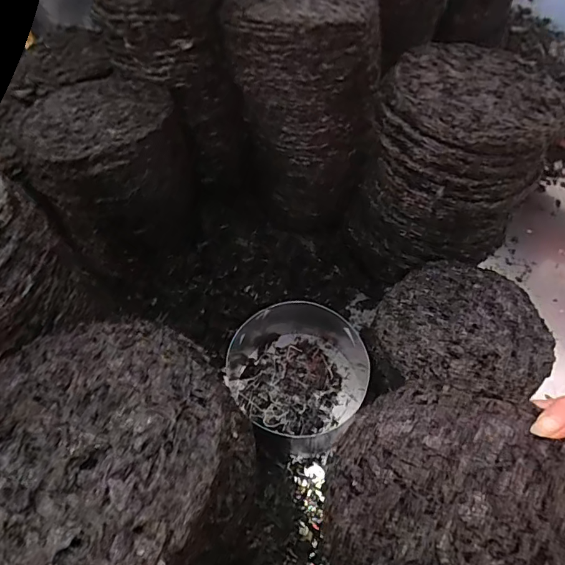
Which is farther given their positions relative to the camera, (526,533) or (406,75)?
(406,75)

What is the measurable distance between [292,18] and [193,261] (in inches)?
15.03

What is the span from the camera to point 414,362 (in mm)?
517

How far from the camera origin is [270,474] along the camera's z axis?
0.551 meters

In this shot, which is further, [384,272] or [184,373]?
[384,272]

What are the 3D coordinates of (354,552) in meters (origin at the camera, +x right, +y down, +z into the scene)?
(0.055, 0.206, 0.336)

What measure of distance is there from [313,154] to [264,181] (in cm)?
16.7

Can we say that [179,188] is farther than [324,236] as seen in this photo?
No

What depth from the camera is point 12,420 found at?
0.331 metres

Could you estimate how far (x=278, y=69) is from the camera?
20.73 inches

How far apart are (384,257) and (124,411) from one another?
1.420 ft

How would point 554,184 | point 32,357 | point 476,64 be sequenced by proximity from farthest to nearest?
point 554,184 > point 476,64 > point 32,357

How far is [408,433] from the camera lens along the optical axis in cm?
32.9

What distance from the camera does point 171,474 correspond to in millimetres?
304

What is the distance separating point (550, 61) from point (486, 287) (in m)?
0.957

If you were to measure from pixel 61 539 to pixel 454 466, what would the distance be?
26.8 centimetres

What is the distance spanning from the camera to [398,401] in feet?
1.088

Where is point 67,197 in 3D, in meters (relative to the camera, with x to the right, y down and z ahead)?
(-0.273, -0.108, 0.563)

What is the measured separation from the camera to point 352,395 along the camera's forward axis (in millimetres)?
624

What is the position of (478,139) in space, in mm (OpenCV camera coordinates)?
(201, -147, 455)

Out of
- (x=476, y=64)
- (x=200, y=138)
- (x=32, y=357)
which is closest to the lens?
(x=32, y=357)

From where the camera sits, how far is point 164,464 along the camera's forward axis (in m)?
0.309

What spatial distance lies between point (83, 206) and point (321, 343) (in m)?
0.385
